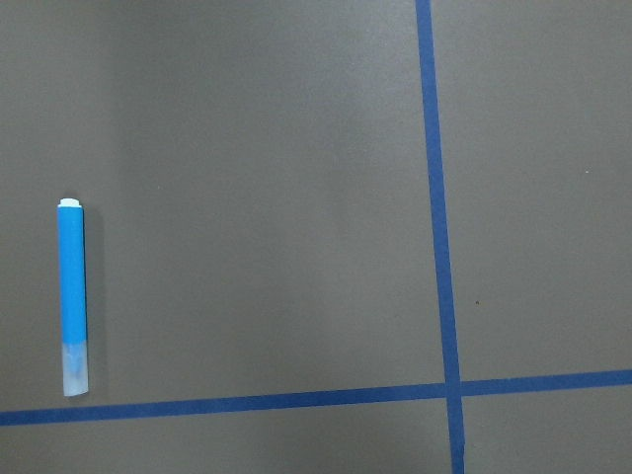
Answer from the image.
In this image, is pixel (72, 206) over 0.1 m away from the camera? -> yes
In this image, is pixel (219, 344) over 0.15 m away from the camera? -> yes
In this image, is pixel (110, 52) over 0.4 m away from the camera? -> no
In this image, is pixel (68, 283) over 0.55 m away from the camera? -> no
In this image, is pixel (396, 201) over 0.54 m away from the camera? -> no
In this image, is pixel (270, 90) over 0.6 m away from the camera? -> no
